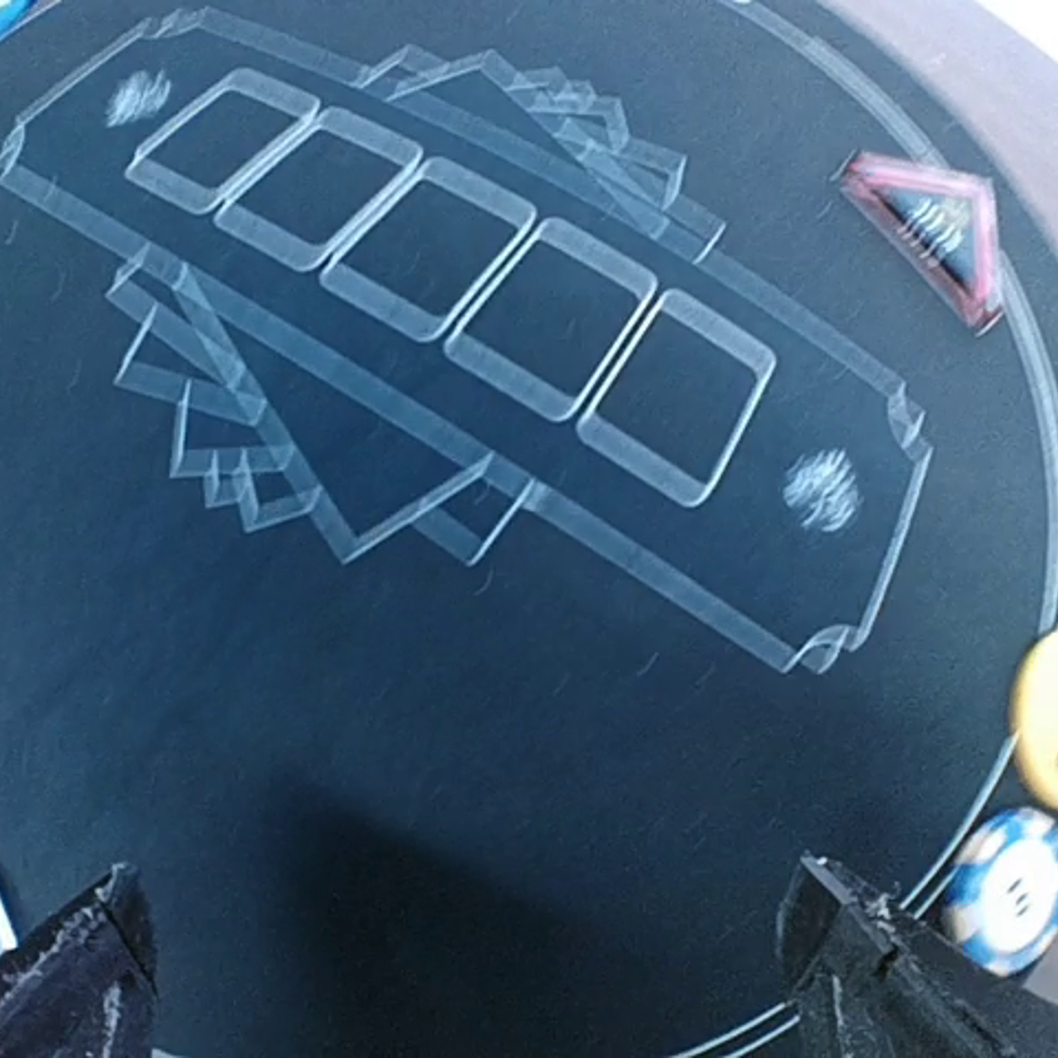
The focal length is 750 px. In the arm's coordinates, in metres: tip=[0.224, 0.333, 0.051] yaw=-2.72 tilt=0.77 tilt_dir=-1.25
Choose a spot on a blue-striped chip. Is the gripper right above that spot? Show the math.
Blue-striped chip: at (1008, 893)
Spot straight below the gripper: (456, 887)
Offset right in the image ≈ 0.131 m
Offset up in the image ≈ -0.020 m
Image right, in the arm's axes = (cos(yaw), sin(yaw)) = (cos(-2.72), sin(-2.72)) = (-0.912, -0.409)
Image up, in the arm's axes = (-sin(yaw), cos(yaw)) = (0.409, -0.912)
Move = offset right × image right + offset up × image up = 0.131 × (-0.912, -0.409) + (-0.020) × (0.409, -0.912) = (-0.128, -0.035) m
Target = tip + move = (0.224, 0.333) + (-0.128, -0.035) = (0.096, 0.298) m
Distance to move = √((-0.128)² + (-0.035)²) = 0.133 m
Lined up (within 0.02 m)? 0.133 ≥ 0.02, so no
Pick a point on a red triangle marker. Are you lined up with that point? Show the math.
Red triangle marker: at (933, 214)
Spot straight below the gripper: (456, 887)
Offset right in the image ≈ 0.158 m
Offset up in the image ≈ 0.178 m
Image right, in the arm's axes = (cos(yaw), sin(yaw)) = (cos(-2.72), sin(-2.72)) = (-0.912, -0.409)
Image up, in the arm's axes = (-sin(yaw), cos(yaw)) = (0.409, -0.912)
Move = offset right × image right + offset up × image up = 0.158 × (-0.912, -0.409) + 0.178 × (0.409, -0.912) = (-0.071, -0.227) m
Target = tip + move = (0.224, 0.333) + (-0.071, -0.227) = (0.153, 0.106) m
Distance to move = √((-0.071)² + (-0.227)²) = 0.238 m
Lined up (within 0.02 m)? 0.238 ≥ 0.02, so no
